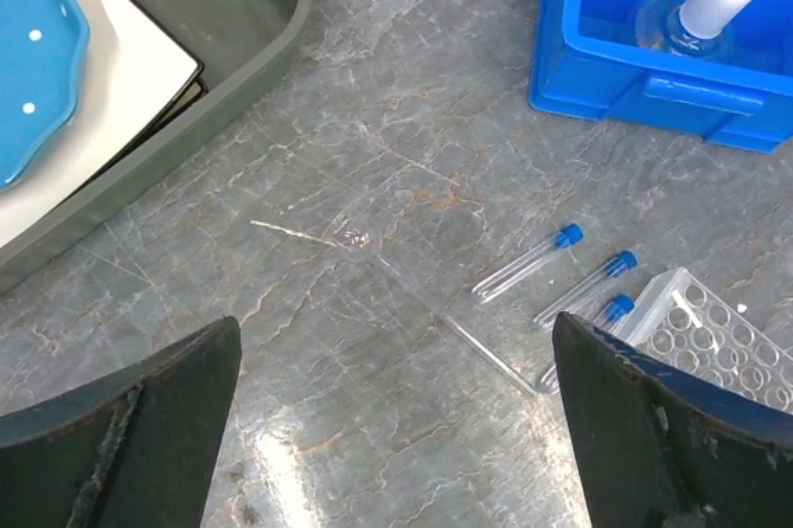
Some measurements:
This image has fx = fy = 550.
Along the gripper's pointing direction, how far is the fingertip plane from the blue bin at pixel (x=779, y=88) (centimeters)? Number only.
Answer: 20.5
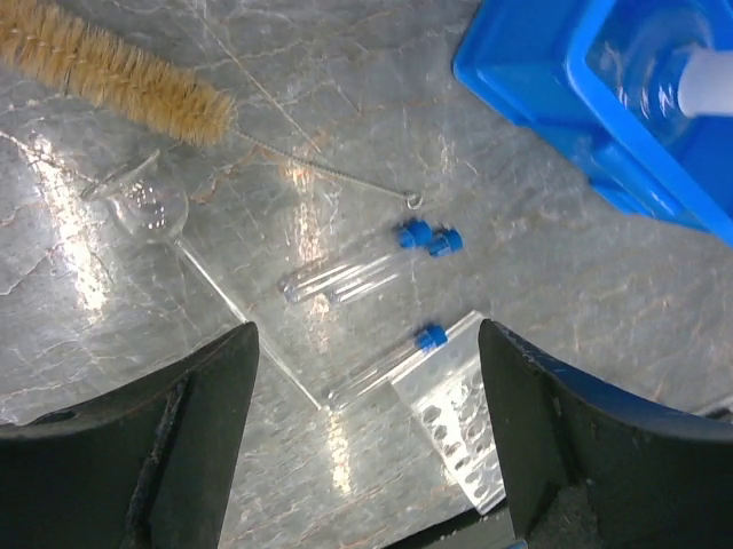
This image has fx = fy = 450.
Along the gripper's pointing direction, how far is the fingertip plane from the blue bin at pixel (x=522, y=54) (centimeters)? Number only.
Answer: 11.4
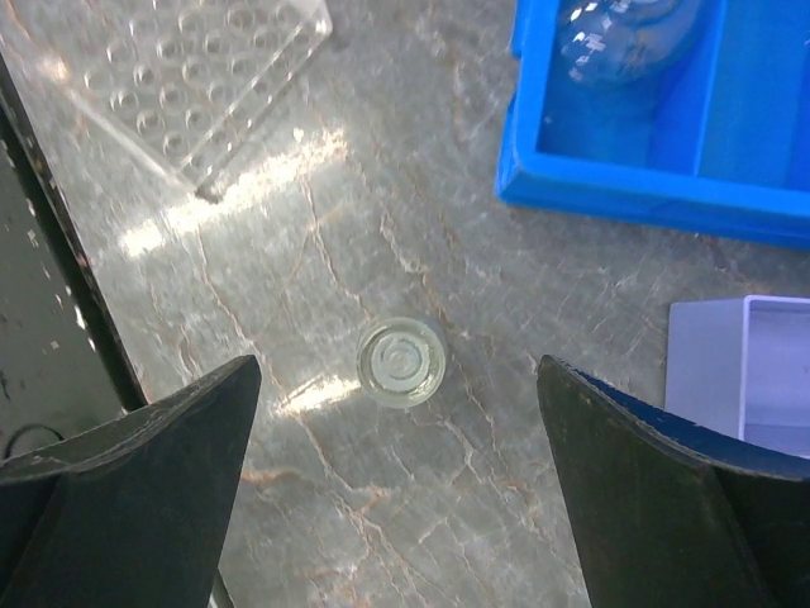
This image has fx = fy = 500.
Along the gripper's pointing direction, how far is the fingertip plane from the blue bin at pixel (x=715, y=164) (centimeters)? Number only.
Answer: 16.8
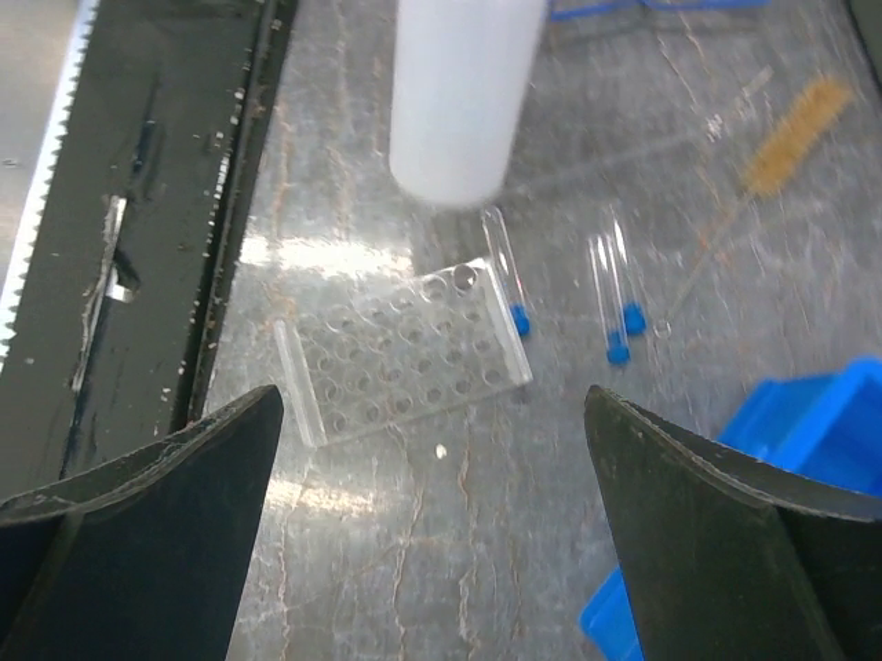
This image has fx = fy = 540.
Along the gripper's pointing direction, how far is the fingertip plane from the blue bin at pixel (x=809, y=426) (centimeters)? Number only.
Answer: 4.4
